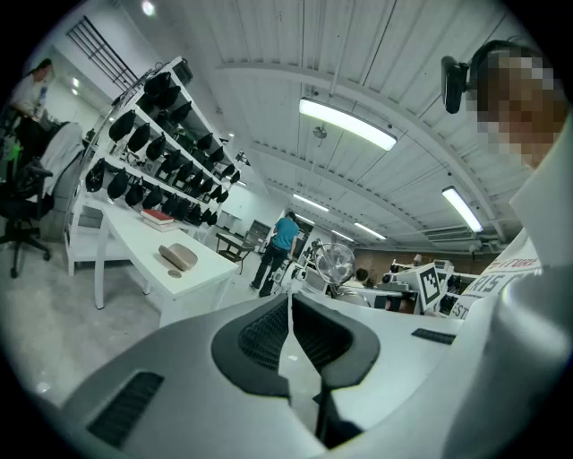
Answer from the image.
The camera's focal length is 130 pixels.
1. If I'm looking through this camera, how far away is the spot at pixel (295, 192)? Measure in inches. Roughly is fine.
188 in.
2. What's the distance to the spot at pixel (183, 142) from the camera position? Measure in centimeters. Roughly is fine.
116 cm.
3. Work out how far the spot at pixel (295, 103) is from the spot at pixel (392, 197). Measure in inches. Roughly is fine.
106 in.
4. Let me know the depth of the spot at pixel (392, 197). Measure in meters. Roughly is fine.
2.53 m.
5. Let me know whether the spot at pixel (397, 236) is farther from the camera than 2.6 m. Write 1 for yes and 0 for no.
1
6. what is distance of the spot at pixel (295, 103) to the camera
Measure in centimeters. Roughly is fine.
157 cm.
